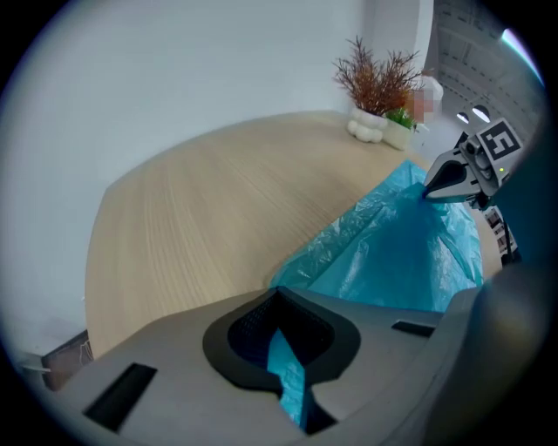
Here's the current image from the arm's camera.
Q1. How far back from the lens is the spot at pixel (182,138)? Tell me briefly.
A1. I'd estimate 11.7 in.

Q2. How far back from the lens is the spot at pixel (228,213)? Tell me briefly.
A2. I'd estimate 7.3 in.

Q3. How far back from the lens is the spot at pixel (219,276)? Tell me briefly.
A3. I'd estimate 5.4 in.

